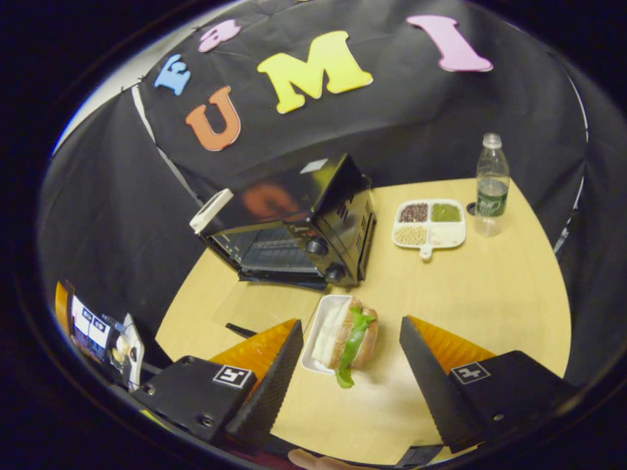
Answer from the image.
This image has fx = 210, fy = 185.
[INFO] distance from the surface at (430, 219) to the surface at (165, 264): 142.8 cm
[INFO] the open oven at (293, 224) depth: 29.6 cm
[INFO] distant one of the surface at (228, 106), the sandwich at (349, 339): The surface at (228, 106)
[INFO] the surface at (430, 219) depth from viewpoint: 42.5 cm
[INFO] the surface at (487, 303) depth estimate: 22.9 cm
